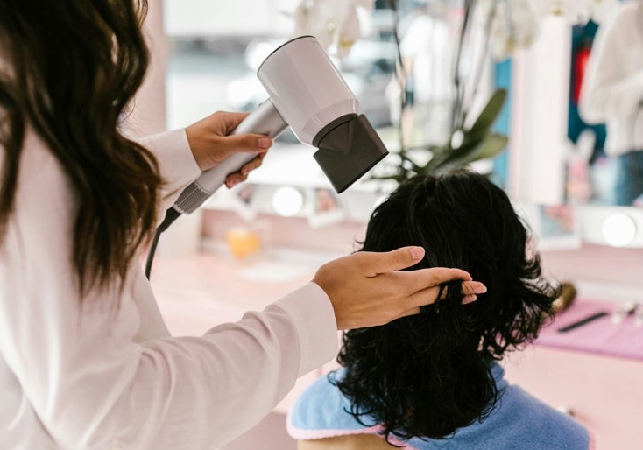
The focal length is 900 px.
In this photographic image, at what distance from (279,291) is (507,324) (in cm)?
101

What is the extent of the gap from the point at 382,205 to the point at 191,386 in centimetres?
37

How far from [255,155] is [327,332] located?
0.34m

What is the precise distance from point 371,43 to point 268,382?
1.35 metres

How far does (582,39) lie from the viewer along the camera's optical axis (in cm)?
182

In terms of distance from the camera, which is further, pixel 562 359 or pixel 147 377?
pixel 562 359

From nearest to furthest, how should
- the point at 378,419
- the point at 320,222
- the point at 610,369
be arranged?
the point at 378,419, the point at 610,369, the point at 320,222

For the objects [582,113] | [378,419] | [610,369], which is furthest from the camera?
[582,113]

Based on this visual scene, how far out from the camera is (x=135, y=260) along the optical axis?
0.80 m

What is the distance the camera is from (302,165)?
221 cm

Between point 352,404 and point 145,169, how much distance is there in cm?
47

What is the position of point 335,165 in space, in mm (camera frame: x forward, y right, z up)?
(927, 14, 61)

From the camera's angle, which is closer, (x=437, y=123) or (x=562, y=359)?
(x=562, y=359)

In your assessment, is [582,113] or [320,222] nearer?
[582,113]

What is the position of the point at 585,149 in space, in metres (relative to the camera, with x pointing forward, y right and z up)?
(1.85, 0.55, 0.16)

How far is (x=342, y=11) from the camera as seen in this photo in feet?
5.00

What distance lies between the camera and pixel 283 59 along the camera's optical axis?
92 cm

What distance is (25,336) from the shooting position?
0.67 meters

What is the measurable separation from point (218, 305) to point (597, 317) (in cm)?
79

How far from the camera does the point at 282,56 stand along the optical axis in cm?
92

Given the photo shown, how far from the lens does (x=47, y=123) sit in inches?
26.5

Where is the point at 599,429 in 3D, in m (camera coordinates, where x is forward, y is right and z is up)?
(1.57, 0.50, -0.37)

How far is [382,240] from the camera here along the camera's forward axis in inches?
39.9
